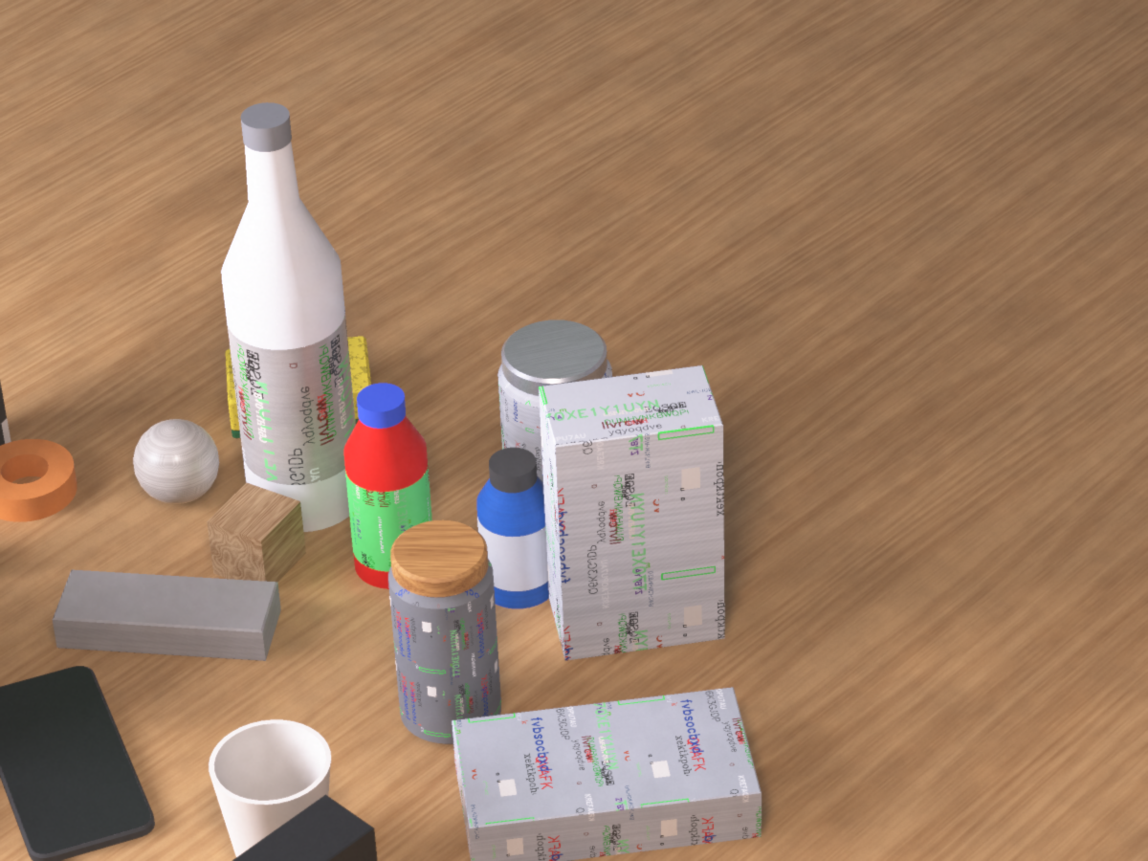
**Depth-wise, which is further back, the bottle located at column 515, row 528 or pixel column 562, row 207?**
pixel column 562, row 207

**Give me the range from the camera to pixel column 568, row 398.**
2.05 m

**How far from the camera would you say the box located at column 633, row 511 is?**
2.05 m

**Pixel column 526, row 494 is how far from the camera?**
2.11 m

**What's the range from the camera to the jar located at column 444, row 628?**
1.99 m

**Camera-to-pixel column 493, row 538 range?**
2.13 m

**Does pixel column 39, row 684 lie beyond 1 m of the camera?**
yes

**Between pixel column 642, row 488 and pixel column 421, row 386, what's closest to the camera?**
pixel column 642, row 488

